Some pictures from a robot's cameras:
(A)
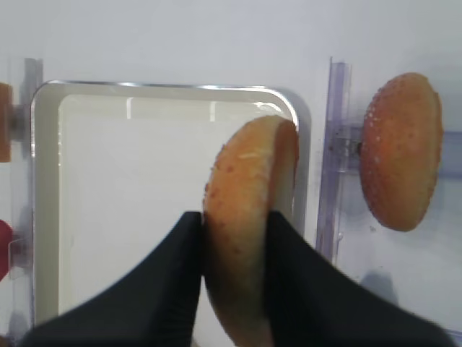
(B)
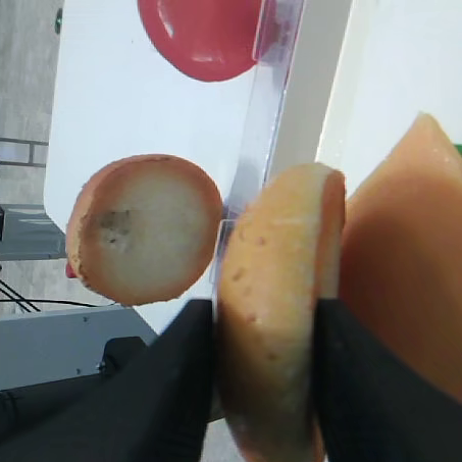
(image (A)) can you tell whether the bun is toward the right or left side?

Right

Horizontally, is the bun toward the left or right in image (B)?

Left

